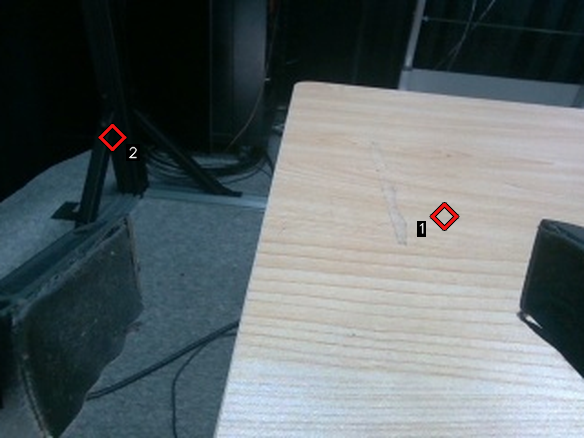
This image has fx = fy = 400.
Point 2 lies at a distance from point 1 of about 1194 mm.
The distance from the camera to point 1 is 257 mm.
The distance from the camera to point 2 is 1224 mm.
